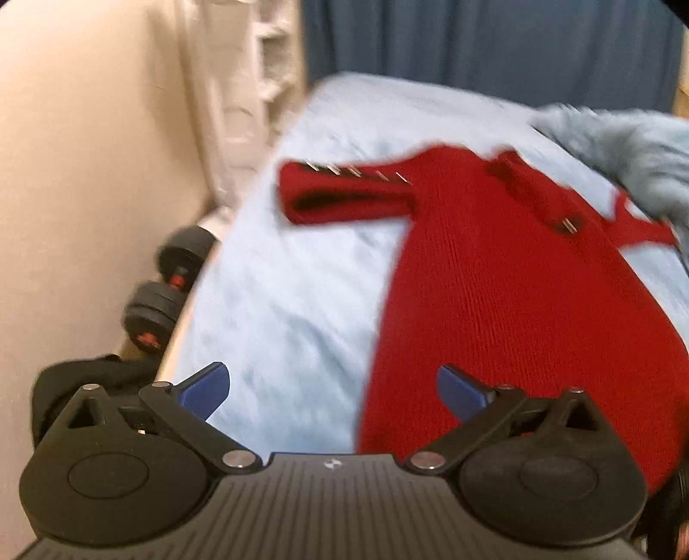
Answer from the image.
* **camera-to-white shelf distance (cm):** 84
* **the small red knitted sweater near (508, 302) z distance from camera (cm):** 31
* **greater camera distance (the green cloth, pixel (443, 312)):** no green cloth in view
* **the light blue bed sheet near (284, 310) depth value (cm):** 32
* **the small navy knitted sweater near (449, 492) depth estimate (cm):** can't see any small navy knitted sweater
